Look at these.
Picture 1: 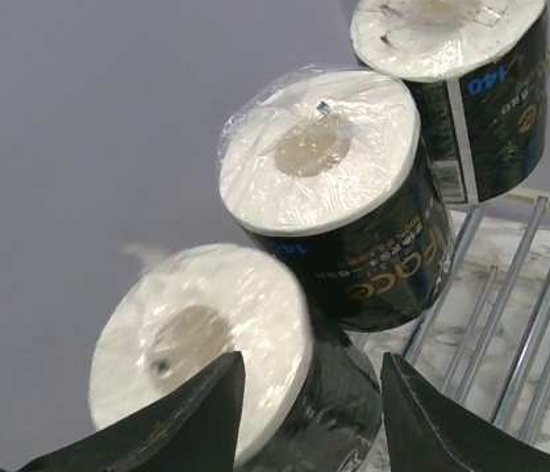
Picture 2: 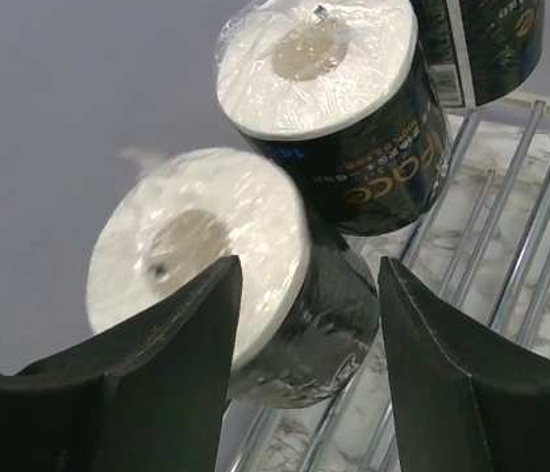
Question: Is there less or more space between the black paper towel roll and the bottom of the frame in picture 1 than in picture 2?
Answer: less

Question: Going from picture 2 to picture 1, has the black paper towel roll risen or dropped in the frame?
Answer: dropped

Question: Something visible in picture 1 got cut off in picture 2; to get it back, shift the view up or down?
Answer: up

